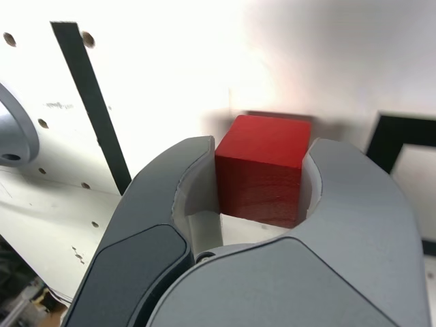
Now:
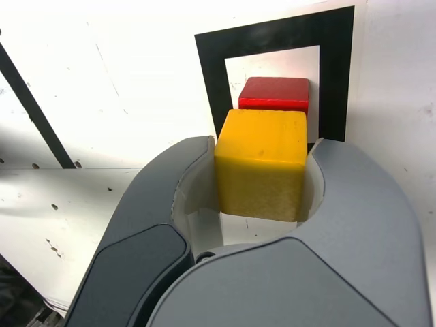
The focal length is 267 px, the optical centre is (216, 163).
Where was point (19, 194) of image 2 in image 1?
[54, 204]
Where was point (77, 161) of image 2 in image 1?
hidden
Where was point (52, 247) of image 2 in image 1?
[76, 254]
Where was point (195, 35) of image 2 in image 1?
[379, 114]
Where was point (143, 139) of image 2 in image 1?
hidden
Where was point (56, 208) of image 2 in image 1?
[97, 226]
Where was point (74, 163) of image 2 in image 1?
hidden
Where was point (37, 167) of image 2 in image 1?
[88, 187]
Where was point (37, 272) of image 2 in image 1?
[50, 267]
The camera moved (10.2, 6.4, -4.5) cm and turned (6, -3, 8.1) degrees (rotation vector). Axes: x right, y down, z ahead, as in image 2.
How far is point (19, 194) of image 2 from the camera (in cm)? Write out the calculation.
In image 1: (54, 204)
Lens distortion: small
Without the rotation = (54, 204) rotated by (-6, 3, -8.1) degrees = (78, 253)
Parallax in x = 78 − 19 = 59 px
Pixels from centre = 78 − 216 = -138 px
Depth = (focal length × move right − pixels from centre × move ahead) ÷ parallax = (267 × 10.2 − (-138) × (-4.5)) ÷ 59 = (2723.4 − 621) ÷ 59 = 2102.4 ÷ 59 = 35.6 cm
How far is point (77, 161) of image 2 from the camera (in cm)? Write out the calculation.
In image 1: hidden, so can't triangulate
Depth ≈ 28.5 cm
